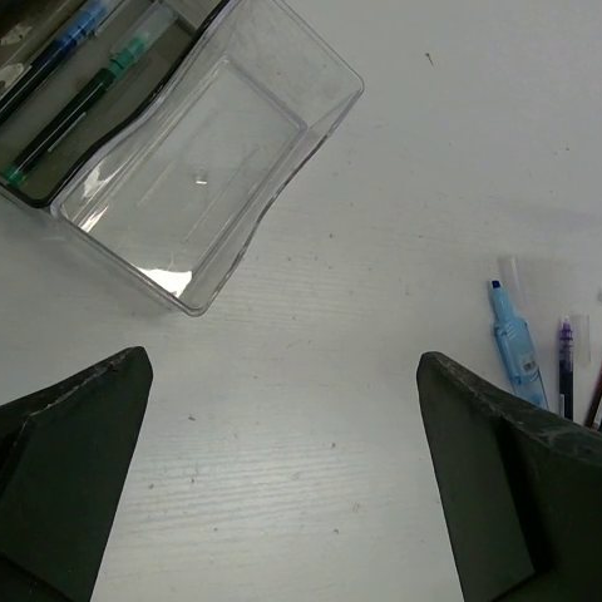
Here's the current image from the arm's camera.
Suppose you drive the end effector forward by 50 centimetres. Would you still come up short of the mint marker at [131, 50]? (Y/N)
N.
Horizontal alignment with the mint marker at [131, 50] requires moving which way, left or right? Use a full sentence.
To line up with the mint marker at [131, 50], the gripper must shift left.
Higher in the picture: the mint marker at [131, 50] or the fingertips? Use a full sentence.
In the picture, the mint marker at [131, 50] appears higher than the fingertips.
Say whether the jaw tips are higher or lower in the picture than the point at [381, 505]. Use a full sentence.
In the picture, the jaw tips appear higher than the point at [381, 505].
